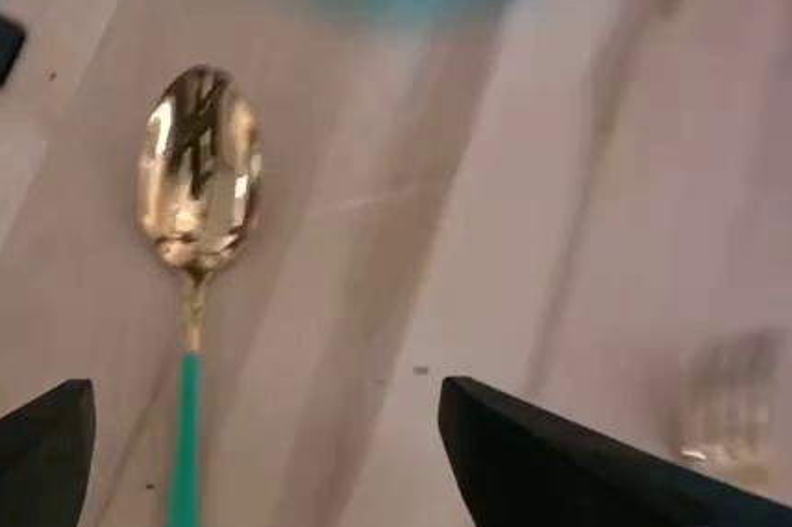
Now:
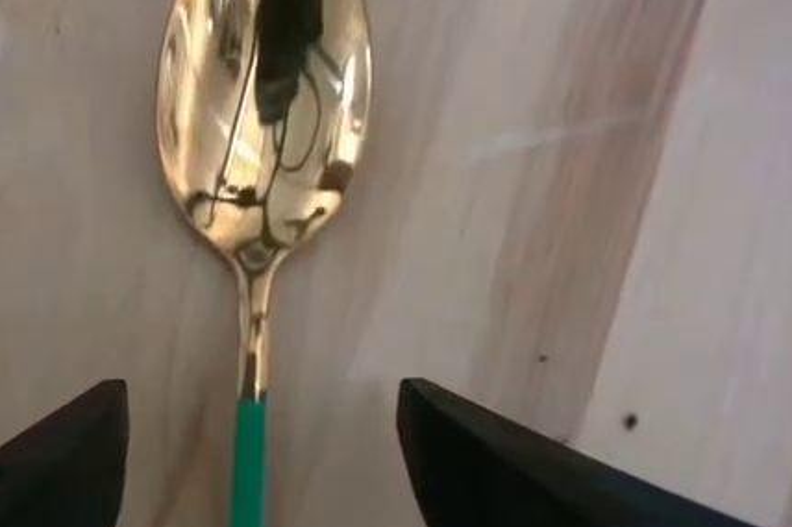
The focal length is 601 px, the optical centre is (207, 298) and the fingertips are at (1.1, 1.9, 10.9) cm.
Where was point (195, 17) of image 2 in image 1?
[160, 137]
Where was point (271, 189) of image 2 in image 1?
[200, 233]
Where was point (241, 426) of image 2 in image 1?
[184, 377]
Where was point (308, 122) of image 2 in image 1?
[223, 197]
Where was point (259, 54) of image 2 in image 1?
[193, 163]
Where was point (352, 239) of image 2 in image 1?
[256, 263]
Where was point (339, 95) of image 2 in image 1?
[241, 181]
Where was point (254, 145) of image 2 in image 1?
[191, 211]
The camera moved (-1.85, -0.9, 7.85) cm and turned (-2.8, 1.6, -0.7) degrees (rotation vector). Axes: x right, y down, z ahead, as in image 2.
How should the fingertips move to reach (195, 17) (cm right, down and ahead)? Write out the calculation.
Match in image 1: (160, 137)
Lens distortion: small
Without the rotation = (160, 137) rotated by (2.8, -1.6, 0.7) degrees = (144, 104)
Disparity in y = 104 − 17 = 87 px
Pixels from centre = 104 − 298 = -194 px
Depth = (focal length × move down − pixels from centre × move ahead) / disparity = (601 × (-0.9) − (-194) × 7.85) / 87 = (-540.9 − (-1522.9)) / 87 = 982 / 87 = 11.3 cm
Right of the camera = (x − centre x) × depth / focal length = (195 − 207) × 11.3 / 601 = -0.2 cm
Down from the camera = (y − centre y) × depth / focal length = (17 − 298) × 11.3 / 601 = -5.3 cm
From the fingertips = (right, down, depth) − fingertips = (-0.2, -5.3, 11.3) − (1.1, 1.9, 10.9) = (-1.3, -7.2, 0.4) cm
Would the fingertips close on that exact spot? no
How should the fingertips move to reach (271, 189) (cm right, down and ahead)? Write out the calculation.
Match in image 1: (200, 233)
Lens distortion: small
Without the rotation = (200, 233) rotated by (2.8, -1.6, 0.7) degrees = (184, 203)
Disparity in x = 184 − 271 = -87 px
Pixels from centre = 184 − 207 = -23 px
Depth = (focal length × move right − pixels from centre × move ahead) / disparity = (601 × (-1.85) − (-23) × 7.85) / (-87) = (-1111.85 − (-180.55)) / (-87) = -931.3 / (-87) = 10.7 cm
Right of the camera = (x − centre x) × depth / focal length = (271 − 207) × 10.7 / 601 = 1.1 cm
Down from the camera = (y − centre y) × depth / focal length = (189 − 298) × 10.7 / 601 = -1.9 cm
From the fingertips = (right, down, depth) − fingertips = (1.1, -1.9, 10.7) − (1.1, 1.9, 10.9) = (0.0, -3.8, -0.2) cm
Would the fingertips close on that exact spot? no
